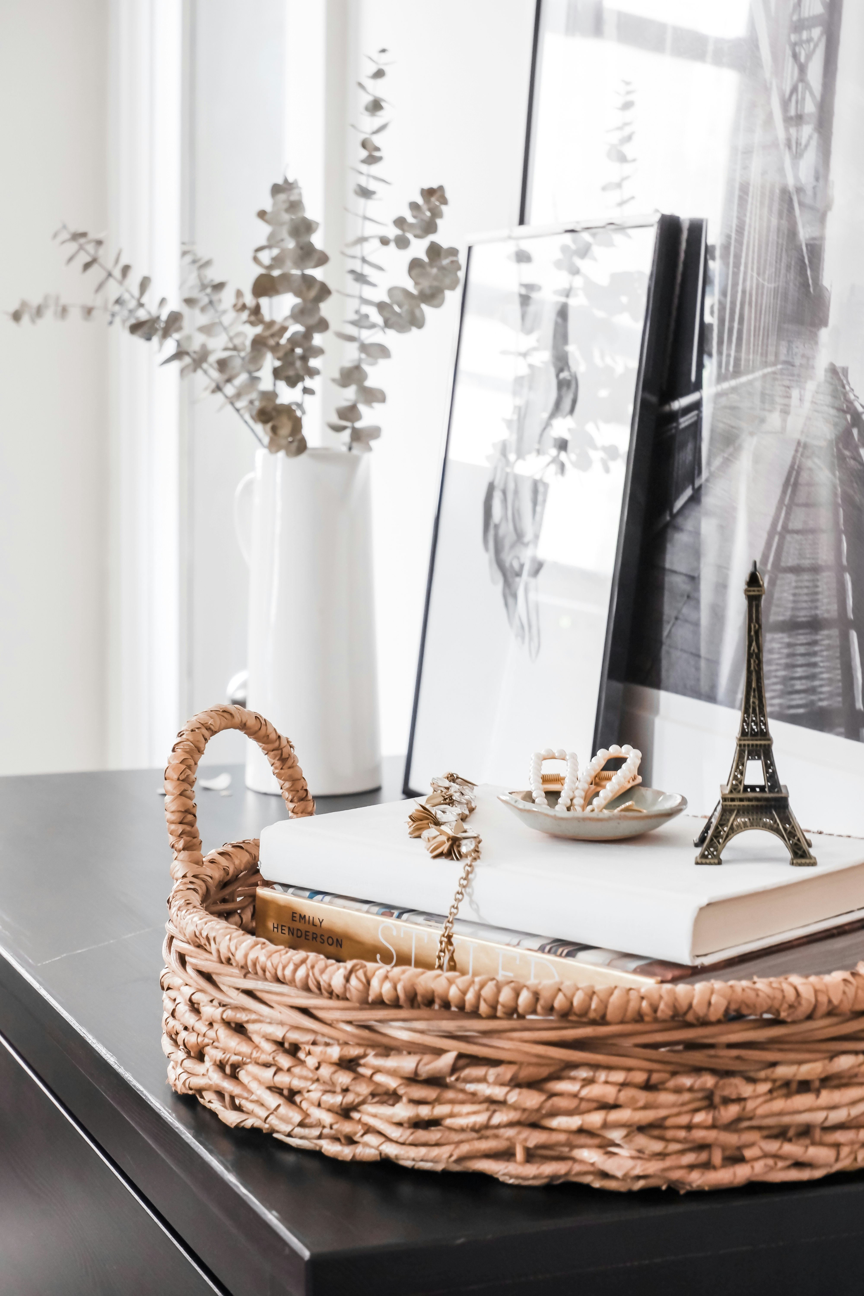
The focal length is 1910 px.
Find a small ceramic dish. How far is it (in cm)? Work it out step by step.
Location: (600, 819)
Edge pixels: (499, 800), (685, 809)
Size in the image = √((685 − 499)² + (809 − 800)²) = 186 px
Physical size ≈ 9.4 cm
Depth = focal length × physical size / size in the image = 1910 × 9.4 / 186 = 96.5 cm
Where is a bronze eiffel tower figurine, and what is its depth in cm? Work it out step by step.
Location: (753, 748)
Edge pixels: (722, 862), (755, 564)
Size in the image = √((755 − 722)² + (862 − 564)²) = 300 px
Physical size ≈ 14.7 cm
Depth = focal length × physical size / size in the image = 1910 × 14.7 / 300 = 93.6 cm
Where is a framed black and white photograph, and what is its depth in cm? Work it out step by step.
Location: (542, 493)
Edge pixels: (487, 780), (588, 228)
Size in the image = √((588 − 487)² + (780 − 228)²) = 561 px
Physical size ≈ 43.9 cm
Depth = focal length × physical size / size in the image = 1910 × 43.9 / 561 = 149.5 cm
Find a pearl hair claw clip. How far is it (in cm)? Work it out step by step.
Location: (586, 782)
Edge pixels: (529, 785), (637, 772)
Size in the image = √((637 − 529)² + (785 − 772)²) = 109 px
Physical size ≈ 5.7 cm
Depth = focal length × physical size / size in the image = 1910 × 5.7 / 109 = 99.9 cm
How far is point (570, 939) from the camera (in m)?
0.895
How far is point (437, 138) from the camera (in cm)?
191.4
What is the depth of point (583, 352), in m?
1.449
